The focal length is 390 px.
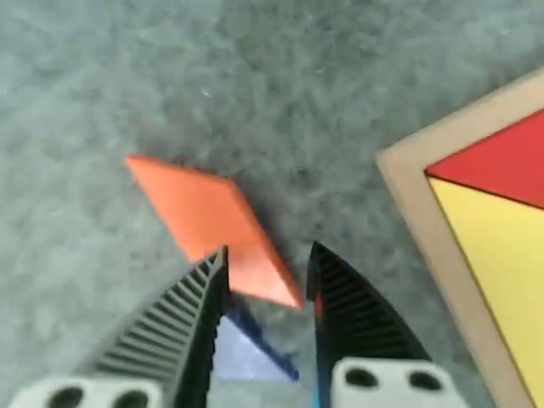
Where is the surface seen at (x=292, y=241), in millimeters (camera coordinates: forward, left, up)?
(134, -10, -15)

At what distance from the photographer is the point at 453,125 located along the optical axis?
11.4cm

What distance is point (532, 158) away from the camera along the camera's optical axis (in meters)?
0.11

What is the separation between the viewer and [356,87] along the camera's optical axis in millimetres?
123

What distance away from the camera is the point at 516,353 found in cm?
13.3

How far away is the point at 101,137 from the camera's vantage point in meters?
0.13

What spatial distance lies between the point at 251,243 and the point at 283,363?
49mm

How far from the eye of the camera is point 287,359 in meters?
0.14

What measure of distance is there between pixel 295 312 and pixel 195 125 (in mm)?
74

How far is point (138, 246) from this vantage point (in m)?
0.14

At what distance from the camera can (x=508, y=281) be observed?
0.12 meters

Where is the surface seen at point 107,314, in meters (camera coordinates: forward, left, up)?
(0.142, 0.057, -0.042)

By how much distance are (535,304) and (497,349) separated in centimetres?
2.0

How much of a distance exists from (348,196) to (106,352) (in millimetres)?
85

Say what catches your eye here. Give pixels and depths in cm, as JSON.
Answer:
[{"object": "orange parallelogram", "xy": [213, 224], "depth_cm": 12.7}]
